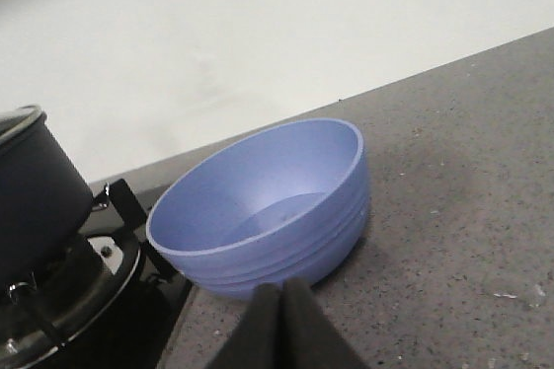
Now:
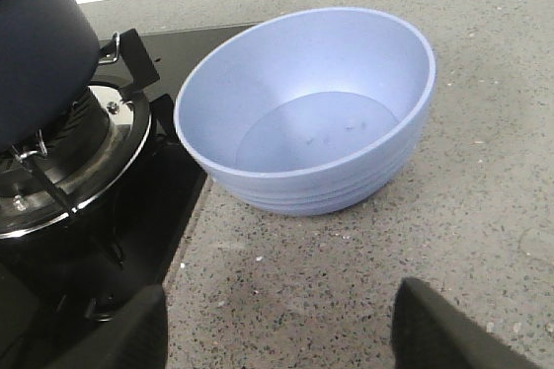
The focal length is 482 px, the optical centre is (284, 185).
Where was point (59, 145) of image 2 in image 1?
[51, 284]
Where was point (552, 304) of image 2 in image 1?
[522, 334]
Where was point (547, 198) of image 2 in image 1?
[502, 243]
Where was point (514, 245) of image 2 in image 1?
[478, 289]
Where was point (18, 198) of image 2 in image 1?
[10, 342]
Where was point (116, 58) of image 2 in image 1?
[106, 204]
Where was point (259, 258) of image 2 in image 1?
hidden
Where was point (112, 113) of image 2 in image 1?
[105, 257]
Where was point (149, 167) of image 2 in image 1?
[137, 294]
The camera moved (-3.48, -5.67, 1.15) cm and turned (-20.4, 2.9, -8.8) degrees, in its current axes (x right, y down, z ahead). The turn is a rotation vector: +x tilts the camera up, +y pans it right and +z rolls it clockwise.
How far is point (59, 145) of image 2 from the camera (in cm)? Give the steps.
Same point in image 1: (51, 284)
Lens distortion: small
Corrected for the turn = (51, 284) rotated by (20.4, -2.9, 8.8) degrees = (20, 71)
Parallax in y = 71 - 145 = -74 px
Pixels from centre = 71 - 185 = -114 px
Depth = (focal length * move down - pixels from centre * move ahead) / parallax = (482 * (-5.67) - (-114) * 1.15) / (-74) = (-2732.94 - (-131.1)) / (-74) = -2601.84 / (-74) = 35.2 cm
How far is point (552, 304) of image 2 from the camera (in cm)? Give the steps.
Same point in image 1: (522, 334)
Lens distortion: small
Corrected for the turn = (522, 334) rotated by (20.4, -2.9, 8.8) degrees = (470, 187)
Parallax in y = 187 - 304 = -117 px
Pixels from centre = 187 - 185 = 2 px
Depth = (focal length * move down - pixels from centre * move ahead) / parallax = (482 * (-5.67) - 2 * 1.15) / (-117) = (-2732.94 - 2.3) / (-117) = -2735.24 / (-117) = 23.4 cm
